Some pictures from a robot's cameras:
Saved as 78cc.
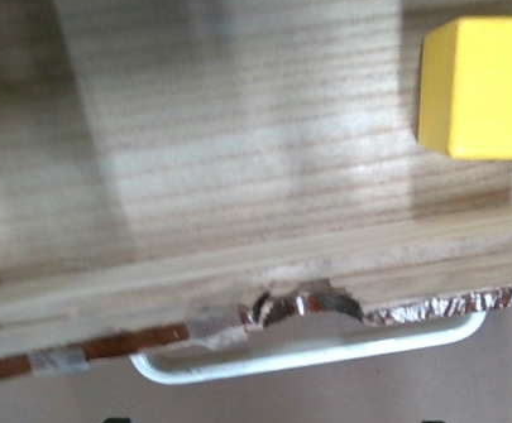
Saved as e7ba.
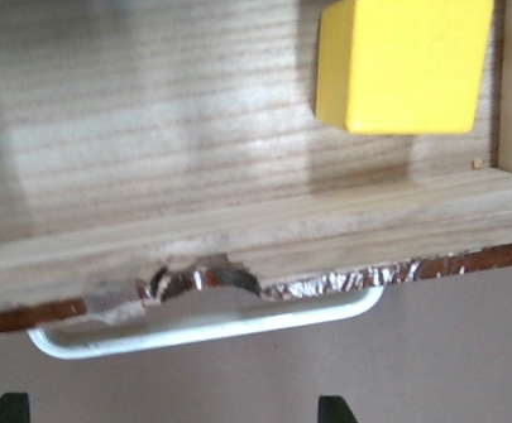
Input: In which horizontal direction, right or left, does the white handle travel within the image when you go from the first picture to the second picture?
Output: Left
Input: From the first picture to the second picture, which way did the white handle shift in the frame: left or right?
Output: Left
